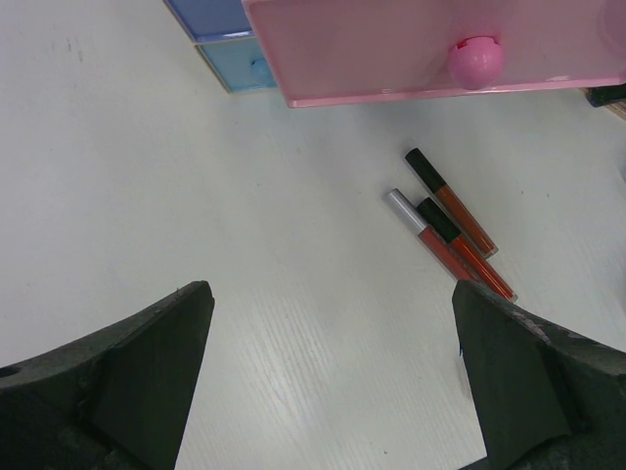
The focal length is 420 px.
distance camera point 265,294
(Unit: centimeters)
34.5

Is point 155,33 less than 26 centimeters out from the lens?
No

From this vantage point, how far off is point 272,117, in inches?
14.2

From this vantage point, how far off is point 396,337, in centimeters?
33.0

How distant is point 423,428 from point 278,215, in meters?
0.202

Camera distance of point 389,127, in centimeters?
34.9

